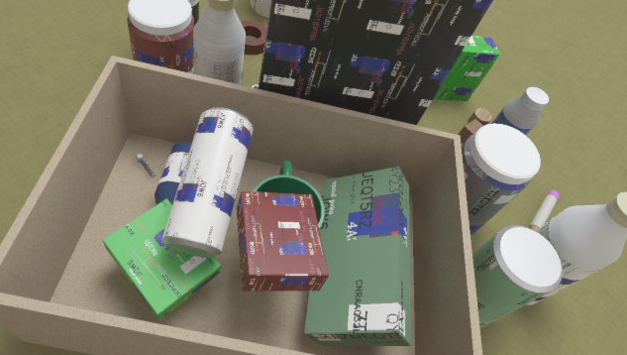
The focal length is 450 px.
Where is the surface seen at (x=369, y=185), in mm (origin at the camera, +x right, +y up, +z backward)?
(62, -9, -495)

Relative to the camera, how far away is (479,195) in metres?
0.487

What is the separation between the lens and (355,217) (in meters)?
0.480

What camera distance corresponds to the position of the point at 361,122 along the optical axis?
19.05 inches

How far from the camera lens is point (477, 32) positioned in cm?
82.4

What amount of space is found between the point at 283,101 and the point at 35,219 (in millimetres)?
254

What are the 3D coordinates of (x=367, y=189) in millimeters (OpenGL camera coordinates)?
(59, -13, -493)

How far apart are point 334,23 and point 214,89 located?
0.146 meters

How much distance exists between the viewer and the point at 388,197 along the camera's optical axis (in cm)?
47.5

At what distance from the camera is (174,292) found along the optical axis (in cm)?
39.8

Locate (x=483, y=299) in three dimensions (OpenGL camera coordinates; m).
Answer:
(0.166, -0.119, -0.450)

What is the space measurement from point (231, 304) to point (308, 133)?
203 millimetres

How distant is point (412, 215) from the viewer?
56.6 cm

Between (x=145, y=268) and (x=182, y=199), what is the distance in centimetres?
7.5

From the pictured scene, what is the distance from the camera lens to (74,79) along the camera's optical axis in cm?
57.6

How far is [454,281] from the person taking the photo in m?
0.420

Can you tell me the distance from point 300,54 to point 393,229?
196 millimetres

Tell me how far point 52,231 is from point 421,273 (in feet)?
1.219
